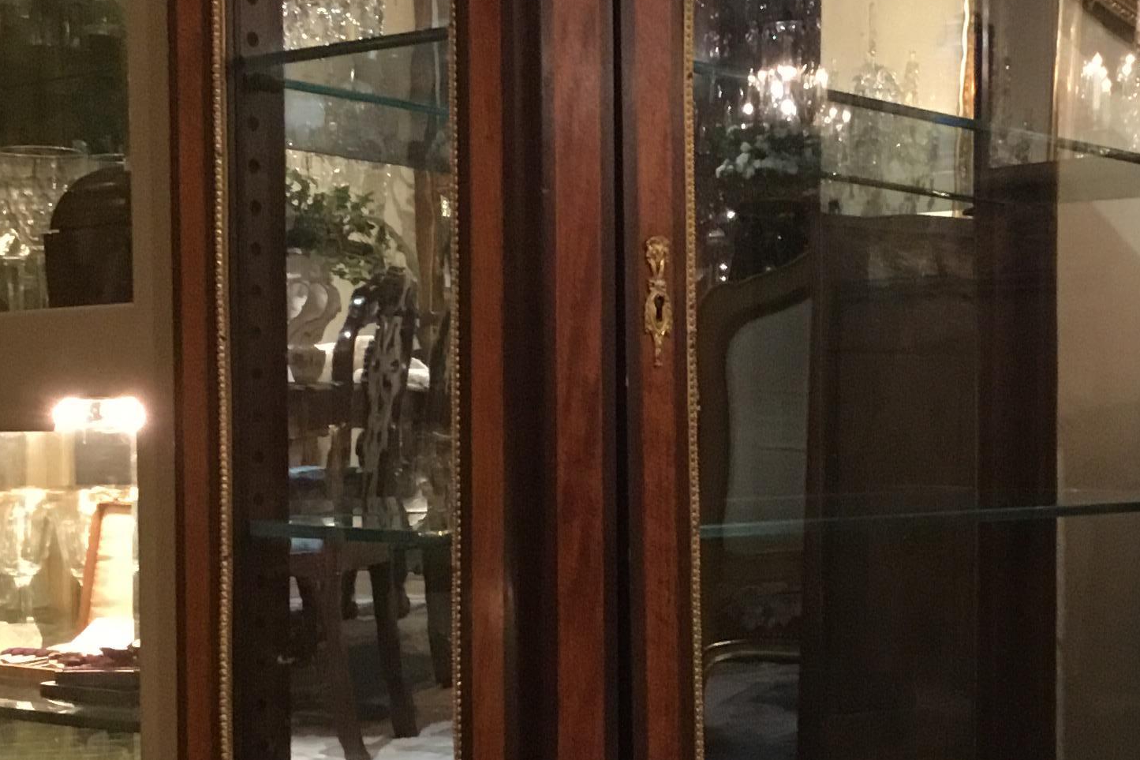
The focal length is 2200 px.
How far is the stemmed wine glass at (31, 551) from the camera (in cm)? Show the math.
Edge pixels: (28, 487), (28, 615)
Physical size ≈ 12.5 cm
Size in pixels = 615 − 487 = 128 px
Depth = focal length × physical size ÷ size in pixels = 2200 × 12.5 ÷ 128 = 214.8 cm
